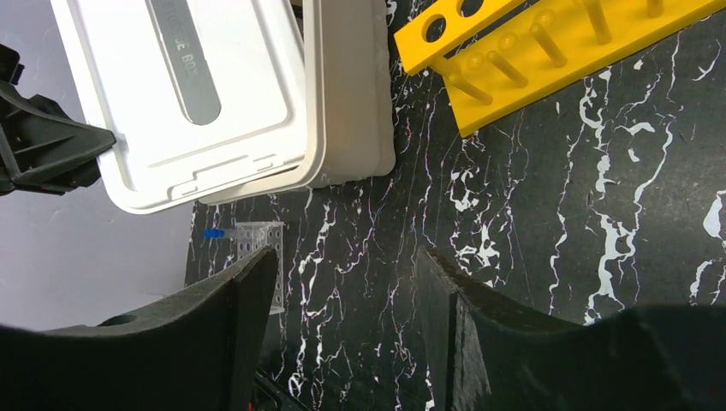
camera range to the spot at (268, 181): 330 mm
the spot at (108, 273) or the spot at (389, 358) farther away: The spot at (108, 273)
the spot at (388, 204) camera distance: 425 mm
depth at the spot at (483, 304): 84 mm
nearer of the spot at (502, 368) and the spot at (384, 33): The spot at (502, 368)
